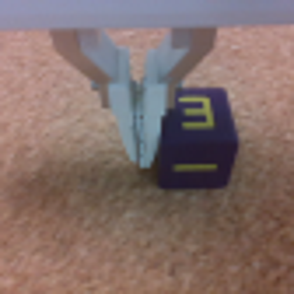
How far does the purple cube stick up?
1.2 inches

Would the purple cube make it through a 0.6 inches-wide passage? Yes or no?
No

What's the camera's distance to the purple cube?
6.8 inches

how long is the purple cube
2.0 inches

